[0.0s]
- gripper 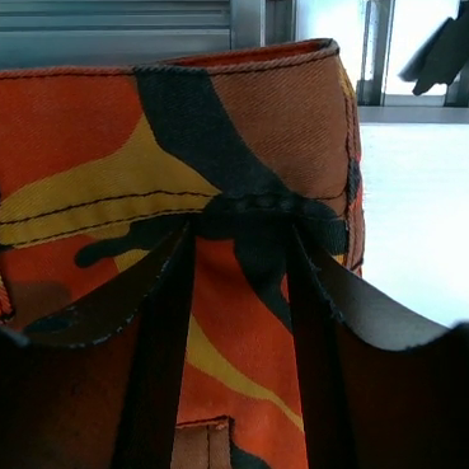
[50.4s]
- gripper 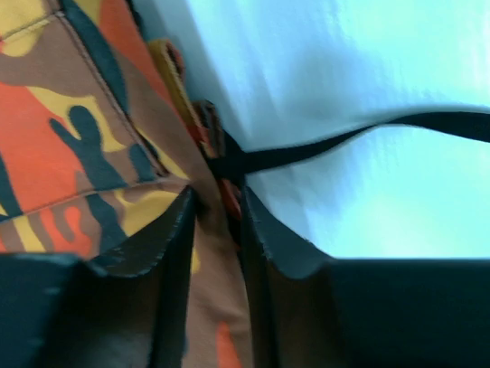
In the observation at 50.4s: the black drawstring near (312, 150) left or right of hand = right
